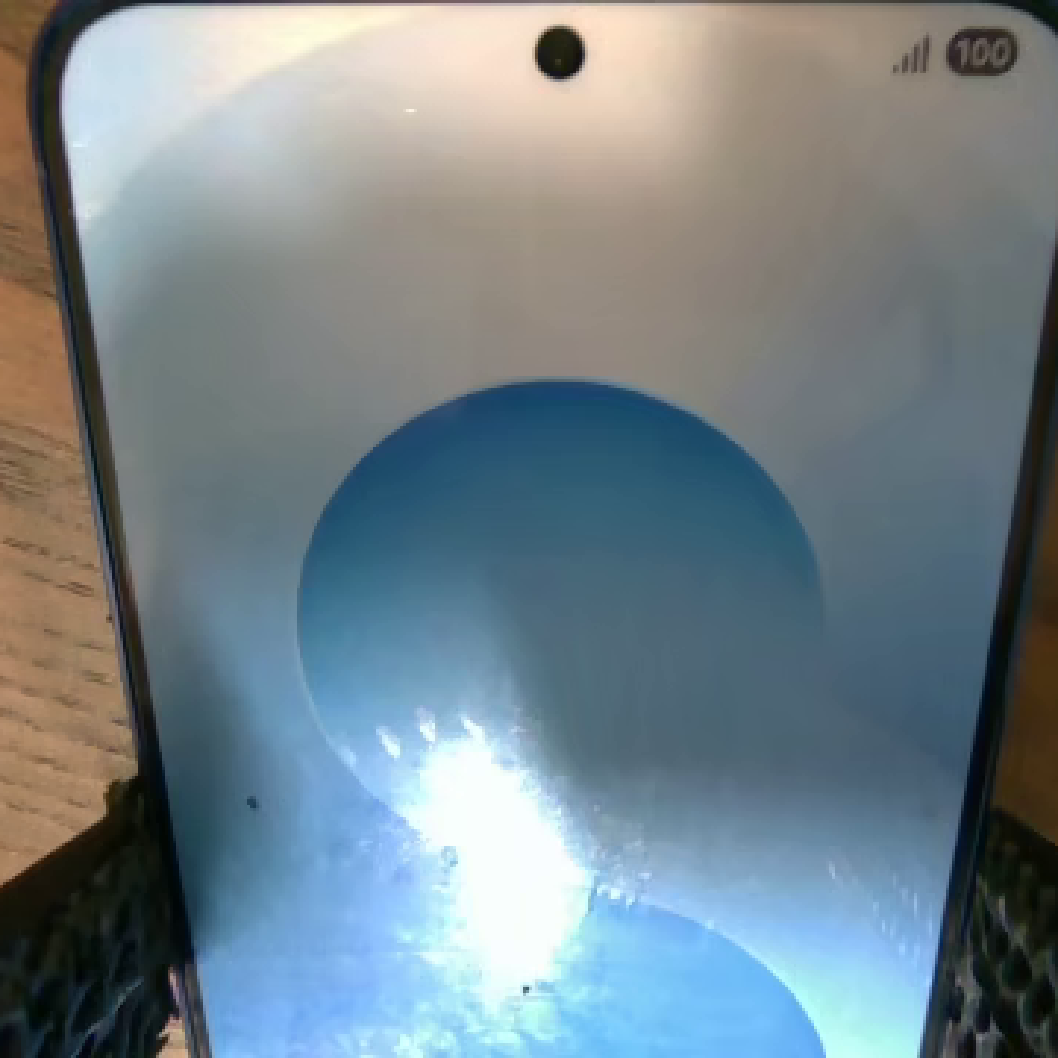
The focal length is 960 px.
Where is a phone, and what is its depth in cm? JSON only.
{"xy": [571, 289], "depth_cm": 6.7}
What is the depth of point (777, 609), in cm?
7.5
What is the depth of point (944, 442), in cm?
7.0
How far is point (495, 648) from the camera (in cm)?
7.6
